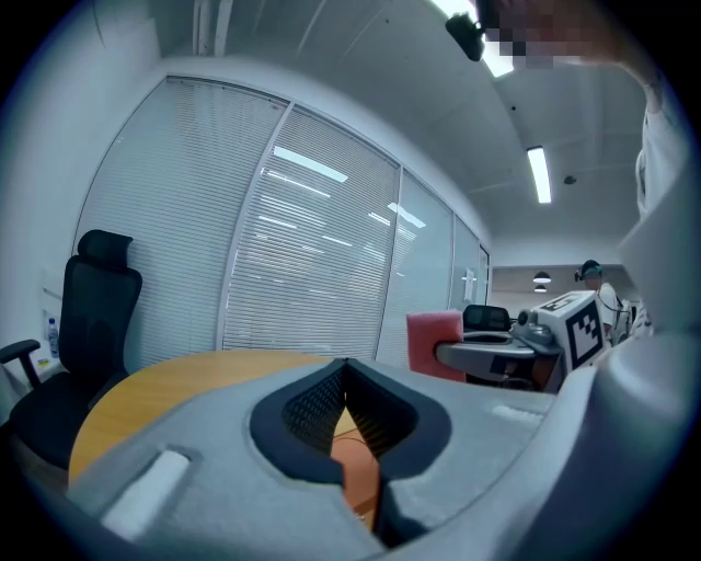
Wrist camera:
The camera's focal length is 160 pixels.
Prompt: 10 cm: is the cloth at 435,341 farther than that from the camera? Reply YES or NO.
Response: YES

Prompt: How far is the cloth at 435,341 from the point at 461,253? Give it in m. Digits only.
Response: 2.67

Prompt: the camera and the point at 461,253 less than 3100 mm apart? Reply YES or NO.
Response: YES

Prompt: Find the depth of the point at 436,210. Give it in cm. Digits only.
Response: 187

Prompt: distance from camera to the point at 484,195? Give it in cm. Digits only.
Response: 263

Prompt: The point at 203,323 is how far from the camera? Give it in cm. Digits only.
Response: 71

